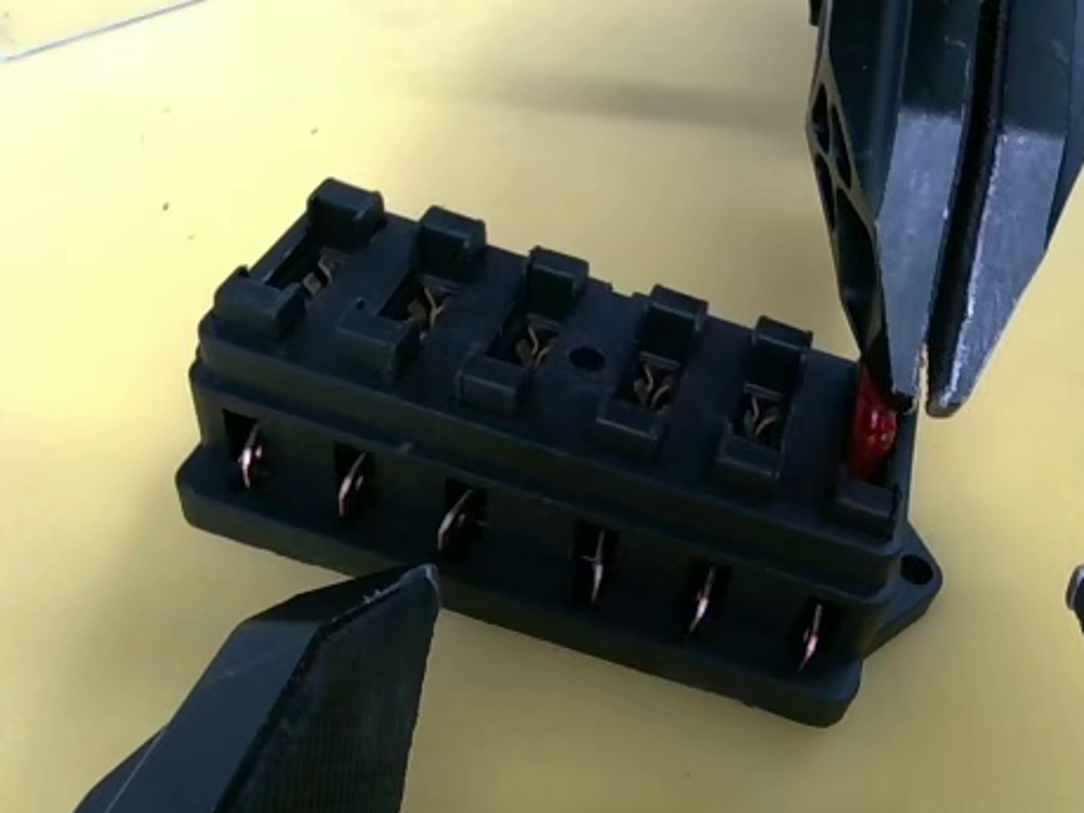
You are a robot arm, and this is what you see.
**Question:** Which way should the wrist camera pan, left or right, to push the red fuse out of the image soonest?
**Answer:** Left

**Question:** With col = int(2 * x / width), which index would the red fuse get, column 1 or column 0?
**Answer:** Column 1

